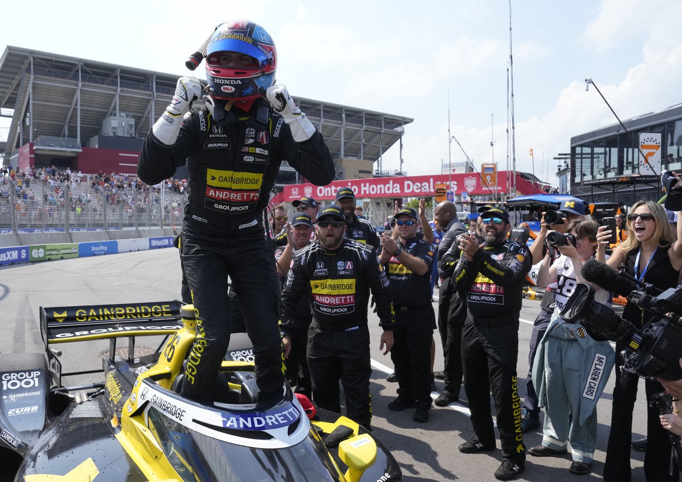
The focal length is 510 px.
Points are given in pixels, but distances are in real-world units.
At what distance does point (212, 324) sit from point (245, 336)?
1.47 meters

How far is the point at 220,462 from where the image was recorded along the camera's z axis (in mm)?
2209

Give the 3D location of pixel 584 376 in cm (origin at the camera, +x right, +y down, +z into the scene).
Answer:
(184, 102, 387)

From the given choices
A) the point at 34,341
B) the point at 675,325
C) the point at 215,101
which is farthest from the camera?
the point at 34,341

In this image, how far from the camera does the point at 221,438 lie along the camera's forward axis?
7.38ft

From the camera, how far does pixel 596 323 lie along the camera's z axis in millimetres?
2318

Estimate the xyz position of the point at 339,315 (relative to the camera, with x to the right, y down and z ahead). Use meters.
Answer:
(-0.01, 0.59, 4.05)

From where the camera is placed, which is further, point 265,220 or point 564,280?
point 564,280

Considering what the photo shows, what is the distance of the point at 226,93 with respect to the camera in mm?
2738

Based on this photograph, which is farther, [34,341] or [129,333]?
[34,341]

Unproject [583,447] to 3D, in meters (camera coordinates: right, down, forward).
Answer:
(1.79, 1.53, 3.79)

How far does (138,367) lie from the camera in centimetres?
390

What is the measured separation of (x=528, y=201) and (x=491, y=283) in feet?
26.0

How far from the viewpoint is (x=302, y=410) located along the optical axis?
2.63 m

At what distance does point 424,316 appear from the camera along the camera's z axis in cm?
505

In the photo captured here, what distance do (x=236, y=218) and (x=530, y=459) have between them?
300 cm

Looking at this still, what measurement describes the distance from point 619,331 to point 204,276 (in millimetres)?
2074

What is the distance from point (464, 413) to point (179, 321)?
9.43 ft

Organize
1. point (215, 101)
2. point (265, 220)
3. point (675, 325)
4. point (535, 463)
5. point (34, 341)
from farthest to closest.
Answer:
1. point (34, 341)
2. point (535, 463)
3. point (265, 220)
4. point (215, 101)
5. point (675, 325)

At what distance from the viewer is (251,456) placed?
2217 mm

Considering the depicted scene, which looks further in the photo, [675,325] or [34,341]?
[34,341]

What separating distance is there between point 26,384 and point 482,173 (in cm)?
1969

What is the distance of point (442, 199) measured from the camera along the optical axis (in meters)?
9.70
